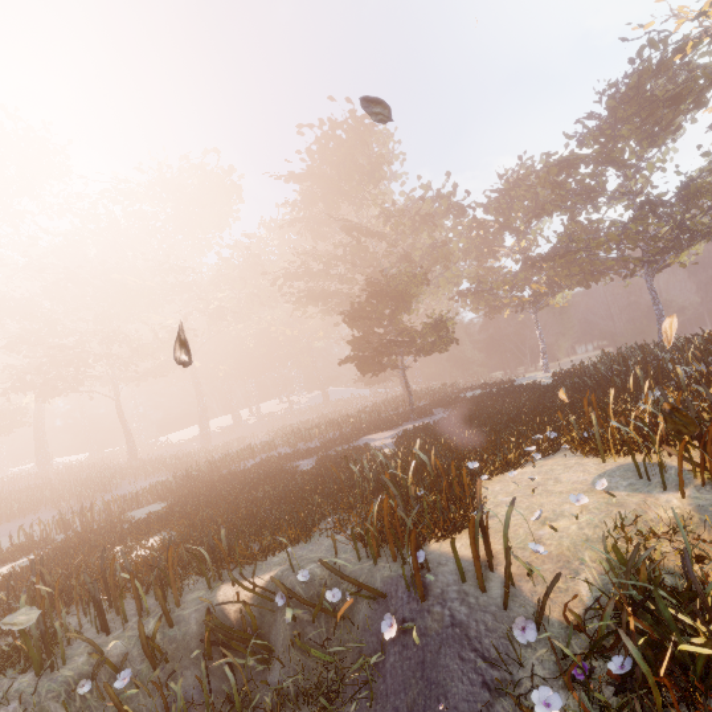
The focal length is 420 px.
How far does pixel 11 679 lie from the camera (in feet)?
20.8

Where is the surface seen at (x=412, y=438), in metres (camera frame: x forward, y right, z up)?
(16.07, 2.18, -3.17)

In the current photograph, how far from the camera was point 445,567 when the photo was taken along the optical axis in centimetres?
589

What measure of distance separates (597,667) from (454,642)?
144 centimetres

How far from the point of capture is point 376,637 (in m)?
5.52

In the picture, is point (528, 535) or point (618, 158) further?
point (618, 158)

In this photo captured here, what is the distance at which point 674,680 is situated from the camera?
3747 mm

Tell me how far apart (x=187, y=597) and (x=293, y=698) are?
9.83 feet

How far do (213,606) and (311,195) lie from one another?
36.5 metres

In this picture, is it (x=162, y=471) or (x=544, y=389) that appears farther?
(x=162, y=471)

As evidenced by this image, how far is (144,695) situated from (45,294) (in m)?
47.2

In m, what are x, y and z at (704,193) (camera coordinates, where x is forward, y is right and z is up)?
(24.49, 20.74, 9.63)

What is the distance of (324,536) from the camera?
8.68 metres

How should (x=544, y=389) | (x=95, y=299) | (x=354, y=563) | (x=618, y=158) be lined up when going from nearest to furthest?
(x=354, y=563)
(x=544, y=389)
(x=618, y=158)
(x=95, y=299)

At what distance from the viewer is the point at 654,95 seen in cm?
2511

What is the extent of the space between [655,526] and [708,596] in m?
1.82

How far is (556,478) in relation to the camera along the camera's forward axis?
8.06 m

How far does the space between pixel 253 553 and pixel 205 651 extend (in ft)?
7.23

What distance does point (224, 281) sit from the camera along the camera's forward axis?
50.2 metres

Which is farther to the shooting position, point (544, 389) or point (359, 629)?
point (544, 389)

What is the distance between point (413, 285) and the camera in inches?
985

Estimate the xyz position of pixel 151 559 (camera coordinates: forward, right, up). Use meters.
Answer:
(9.77, -4.64, -4.63)

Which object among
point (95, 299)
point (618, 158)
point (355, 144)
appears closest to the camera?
point (618, 158)
